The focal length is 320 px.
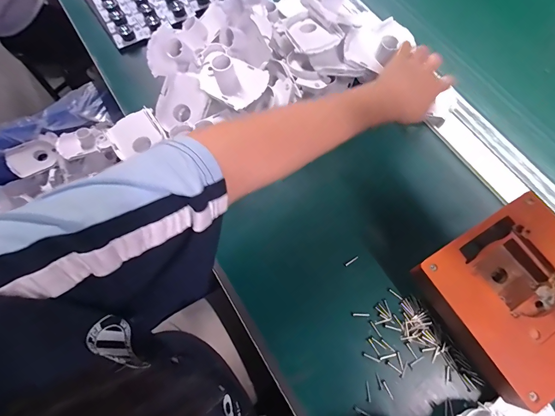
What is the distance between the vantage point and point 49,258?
0.625 ft

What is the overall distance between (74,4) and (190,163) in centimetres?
51.4

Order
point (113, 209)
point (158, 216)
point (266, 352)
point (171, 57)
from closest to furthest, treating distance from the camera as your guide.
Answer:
point (113, 209) → point (158, 216) → point (266, 352) → point (171, 57)

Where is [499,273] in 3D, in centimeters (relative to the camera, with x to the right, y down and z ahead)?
(24.0, 7.1, 32.7)

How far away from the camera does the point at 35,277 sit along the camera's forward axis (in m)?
0.182

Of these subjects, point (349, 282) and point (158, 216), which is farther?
point (349, 282)

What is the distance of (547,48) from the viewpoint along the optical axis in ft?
3.667

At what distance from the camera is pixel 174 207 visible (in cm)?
25.3

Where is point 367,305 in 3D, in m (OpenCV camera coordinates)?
(0.103, 0.111, 0.361)

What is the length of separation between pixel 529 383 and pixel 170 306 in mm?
316

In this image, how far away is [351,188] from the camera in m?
0.382

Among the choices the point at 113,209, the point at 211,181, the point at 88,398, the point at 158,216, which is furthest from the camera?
the point at 211,181

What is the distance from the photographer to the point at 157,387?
0.205 metres

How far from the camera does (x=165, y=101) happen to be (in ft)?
1.477

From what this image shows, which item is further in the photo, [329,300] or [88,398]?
[329,300]

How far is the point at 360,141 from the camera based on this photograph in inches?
15.31

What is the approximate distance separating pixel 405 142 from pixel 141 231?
337 millimetres

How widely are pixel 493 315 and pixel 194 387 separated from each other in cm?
26.6

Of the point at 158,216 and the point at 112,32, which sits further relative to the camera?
the point at 112,32

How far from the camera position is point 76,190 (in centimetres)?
22.9

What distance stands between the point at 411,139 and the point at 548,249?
206mm

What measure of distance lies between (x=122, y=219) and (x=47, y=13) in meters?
0.902

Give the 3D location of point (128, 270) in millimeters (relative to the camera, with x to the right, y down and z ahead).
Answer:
(-99, 41, 228)
